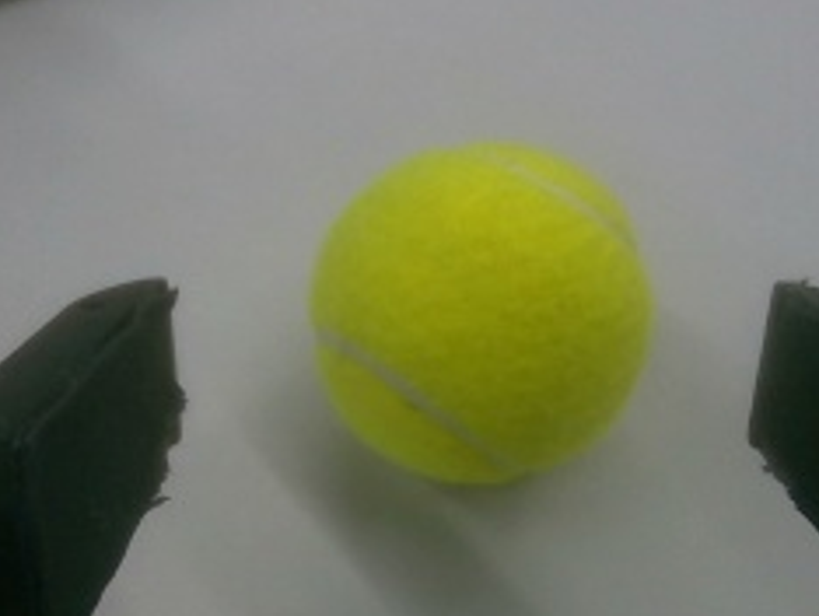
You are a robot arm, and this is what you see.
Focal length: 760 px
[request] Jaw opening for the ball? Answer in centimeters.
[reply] About 6.2 centimetres
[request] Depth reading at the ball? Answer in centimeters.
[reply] About 12.7 centimetres
